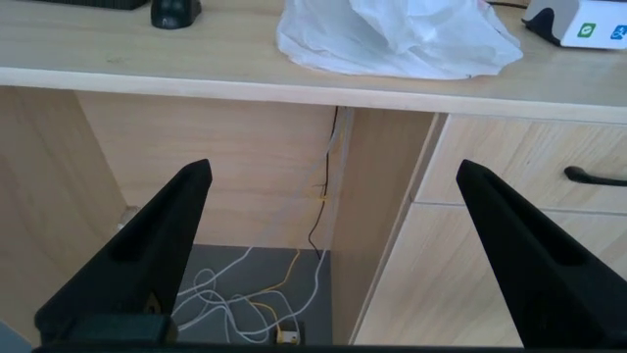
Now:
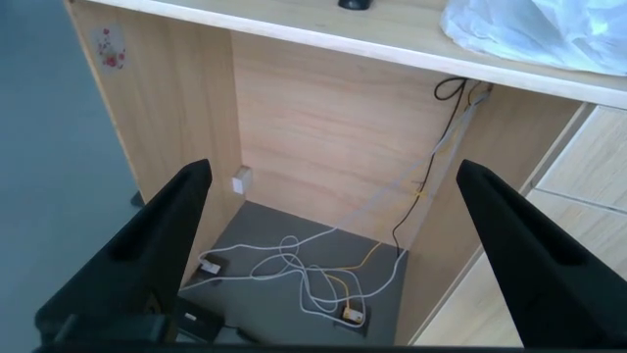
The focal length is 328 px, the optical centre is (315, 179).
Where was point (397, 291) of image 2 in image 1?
[326, 297]
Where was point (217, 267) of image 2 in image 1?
hidden
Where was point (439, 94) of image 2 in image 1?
hidden
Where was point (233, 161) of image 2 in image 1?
[114, 205]
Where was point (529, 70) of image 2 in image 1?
[373, 85]
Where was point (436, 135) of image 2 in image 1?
[326, 136]
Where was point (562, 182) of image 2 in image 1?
[438, 191]
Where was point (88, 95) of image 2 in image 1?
out of view
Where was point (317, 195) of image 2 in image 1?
[223, 219]
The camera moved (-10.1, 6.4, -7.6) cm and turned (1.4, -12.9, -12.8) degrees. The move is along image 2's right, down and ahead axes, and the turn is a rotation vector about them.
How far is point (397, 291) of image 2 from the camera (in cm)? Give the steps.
Match in image 1: (326, 297)
Lens distortion: small
Corrected for the turn = (326, 297) rotated by (-1.4, 12.9, 12.8) degrees = (373, 317)
Parallax in y = 317 − 291 = 26 px
Pixels from centre = 317 − 179 = 138 px
Depth = (focal length × move down − pixels from centre × move ahead) ÷ parallax = (328 × 6.4 − 138 × (-7.6)) ÷ 26 = (2099.2 − (-1048.8)) ÷ 26 = 3148 ÷ 26 = 121.1 cm
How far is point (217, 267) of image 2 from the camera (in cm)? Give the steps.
Match in image 1: hidden, so can't triangulate
Depth by eye ≈ 122.9 cm
